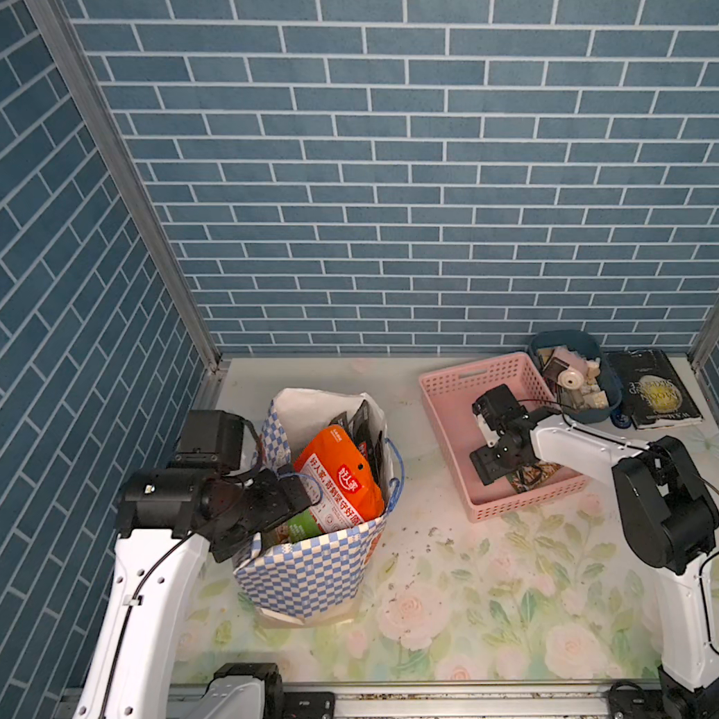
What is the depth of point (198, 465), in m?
0.526
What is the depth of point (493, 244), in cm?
104.7
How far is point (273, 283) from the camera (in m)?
1.119
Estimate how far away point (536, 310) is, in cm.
117.0
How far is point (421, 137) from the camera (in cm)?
87.7
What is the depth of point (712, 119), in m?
0.859
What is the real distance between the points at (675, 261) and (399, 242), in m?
0.576
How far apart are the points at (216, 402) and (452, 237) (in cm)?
64.4
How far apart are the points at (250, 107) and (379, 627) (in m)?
0.880
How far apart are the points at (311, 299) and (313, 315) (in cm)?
4.5
